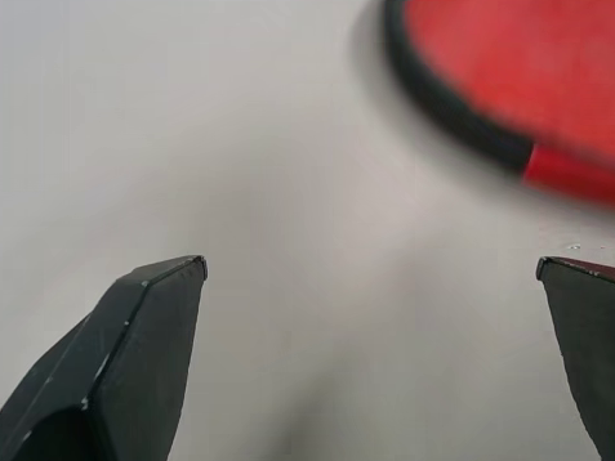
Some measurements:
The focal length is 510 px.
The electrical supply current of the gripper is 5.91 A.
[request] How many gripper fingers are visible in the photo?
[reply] Two fingers
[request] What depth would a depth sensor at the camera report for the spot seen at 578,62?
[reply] 20.8 cm.
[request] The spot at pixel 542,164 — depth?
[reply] 17.7 cm.
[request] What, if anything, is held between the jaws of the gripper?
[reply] The gripper is not holding anything.
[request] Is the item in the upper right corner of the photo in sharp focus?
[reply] No, it appears blurry.
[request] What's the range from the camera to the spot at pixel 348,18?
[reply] 24.2 cm.
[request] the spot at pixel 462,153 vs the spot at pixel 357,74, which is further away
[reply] The spot at pixel 357,74.
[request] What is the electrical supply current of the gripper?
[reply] 5.91 A
